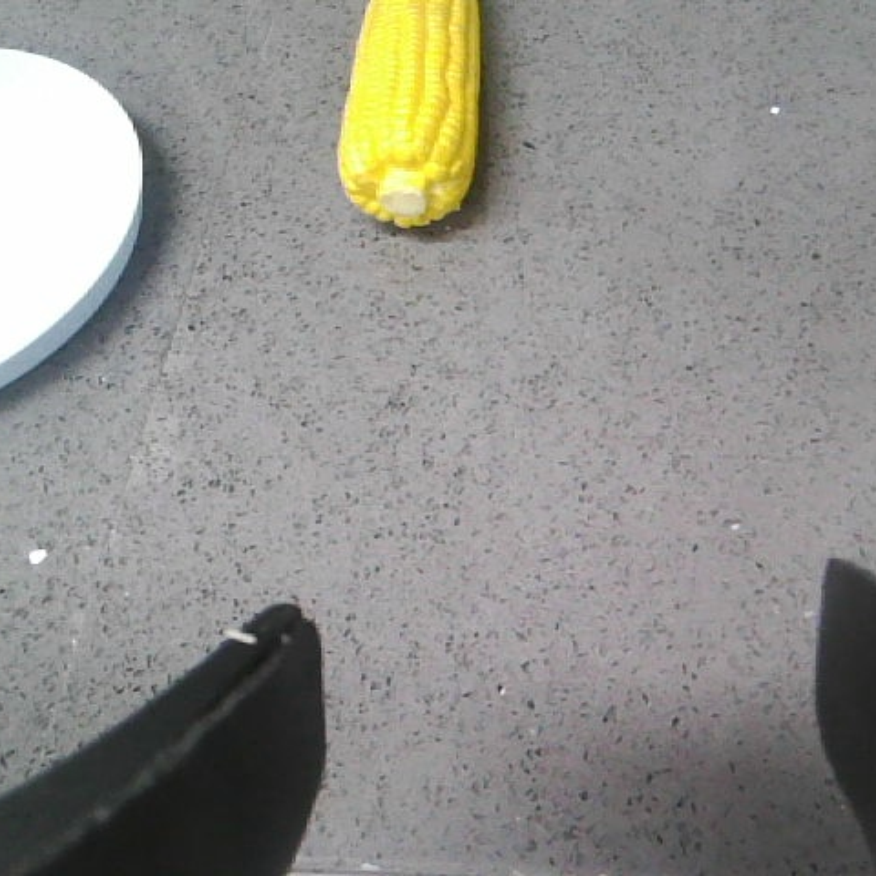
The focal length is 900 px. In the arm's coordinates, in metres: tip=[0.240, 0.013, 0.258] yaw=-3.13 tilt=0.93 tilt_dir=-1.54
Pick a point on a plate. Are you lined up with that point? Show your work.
Plate: pixel (59, 141)
Where the gripper would land if lowered vertically: (596, 838)
Error right in the image: about -0.210 m
Error up in the image: about 0.261 m
Image right, in the arm's axes = (cos(yaw), sin(yaw)) = (cos(-3.13), sin(-3.13)) = (-1.000, -0.012)
Image up, in the arm's axes = (-sin(yaw), cos(yaw)) = (0.012, -1.000)
Move = error right * image right + error up * image up = -0.210 * (-1.000, -0.012) + 0.261 * (0.012, -1.000) = (0.213, -0.258) m
Goal = tip + move = (0.240, 0.013) + (0.213, -0.258) = (0.453, -0.245) m
Length of the move = sqrt(0.213^2 + (-0.258)^2) = 0.335 m
Lined up (within 0.02 m)? 0.335 >= 0.02, so no
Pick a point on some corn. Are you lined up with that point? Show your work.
Corn: pixel (407, 146)
Where the gripper would land if lowered vertically: (596, 838)
Error right in the image: about -0.058 m
Error up in the image: about 0.216 m
Image right, in the arm's axes = (cos(yaw), sin(yaw)) = (cos(-3.13), sin(-3.13)) = (-1.000, -0.012)
Image up, in the arm's axes = (-sin(yaw), cos(yaw)) = (0.012, -1.000)
Move = error right * image right + error up * image up = -0.058 * (-1.000, -0.012) + 0.216 * (0.012, -1.000) = (0.061, -0.215) m
Goal = tip + move = (0.240, 0.013) + (0.061, -0.215) = (0.301, -0.202) m
Length of the move = sqrt(0.061^2 + (-0.215)^2) = 0.223 m
Lined up (within 0.02 m)? 0.223 >= 0.02, so no
